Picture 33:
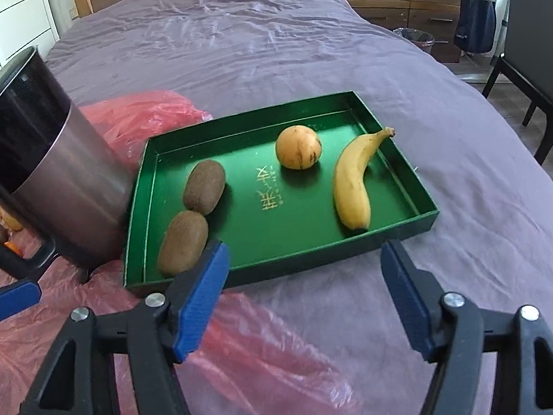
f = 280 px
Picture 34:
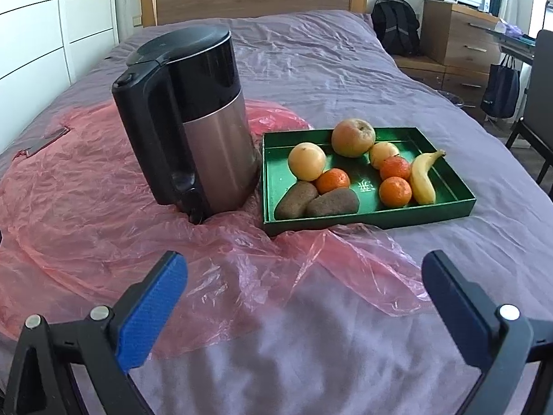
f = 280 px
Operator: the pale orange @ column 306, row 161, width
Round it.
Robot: The physical width of the pale orange @ column 306, row 161 comes out to 2in.
